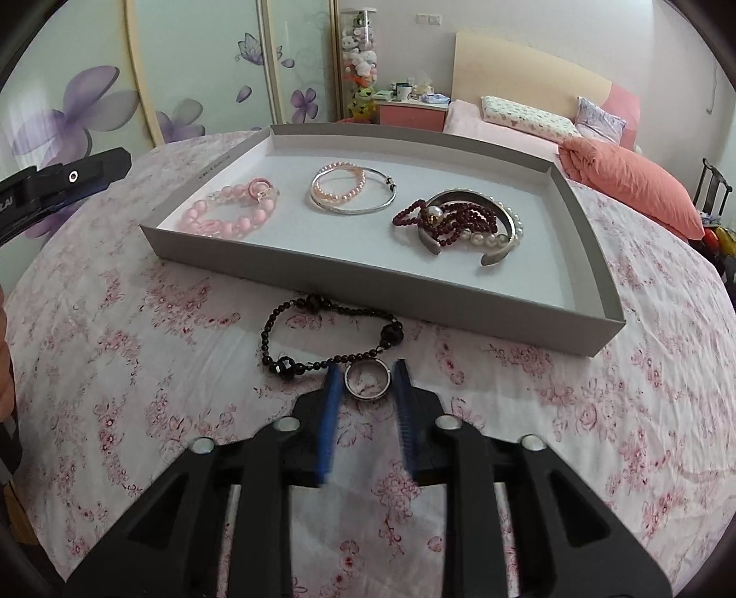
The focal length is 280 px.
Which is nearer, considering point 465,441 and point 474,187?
point 465,441

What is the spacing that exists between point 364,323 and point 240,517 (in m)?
0.113

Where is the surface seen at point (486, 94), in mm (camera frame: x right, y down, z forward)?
(825, -1415, 1469)

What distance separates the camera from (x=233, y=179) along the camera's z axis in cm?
25.6

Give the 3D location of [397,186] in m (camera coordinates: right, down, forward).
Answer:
(0.026, -0.097, 0.232)

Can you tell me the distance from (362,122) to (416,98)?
43.6 centimetres

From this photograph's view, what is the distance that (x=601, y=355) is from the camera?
0.126 m

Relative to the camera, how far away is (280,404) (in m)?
0.120

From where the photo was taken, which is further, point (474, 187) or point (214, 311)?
point (474, 187)

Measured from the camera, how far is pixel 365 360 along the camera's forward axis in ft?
0.431

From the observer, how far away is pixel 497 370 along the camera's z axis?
0.127 metres

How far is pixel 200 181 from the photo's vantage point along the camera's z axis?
21.5 cm

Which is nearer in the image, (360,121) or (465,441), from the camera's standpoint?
(465,441)

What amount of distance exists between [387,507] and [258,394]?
0.077 metres

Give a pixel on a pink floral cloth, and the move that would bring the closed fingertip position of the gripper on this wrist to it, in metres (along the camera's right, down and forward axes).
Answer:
(138,368), offset (-0.141, 0.006, -0.002)

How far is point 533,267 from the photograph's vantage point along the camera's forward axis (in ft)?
0.557

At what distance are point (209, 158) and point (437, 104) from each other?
1714mm

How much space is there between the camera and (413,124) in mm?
1614
